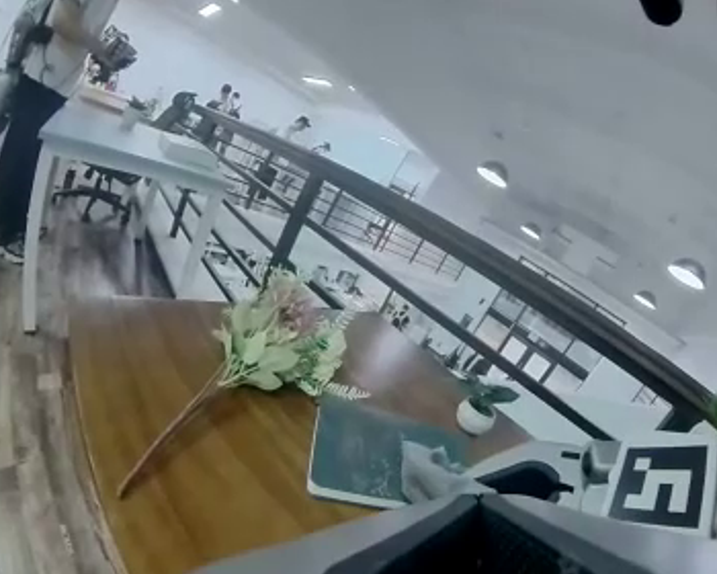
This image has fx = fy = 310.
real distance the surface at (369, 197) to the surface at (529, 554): 103.3cm.
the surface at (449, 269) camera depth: 593.2cm.
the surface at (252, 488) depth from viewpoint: 23.2cm.
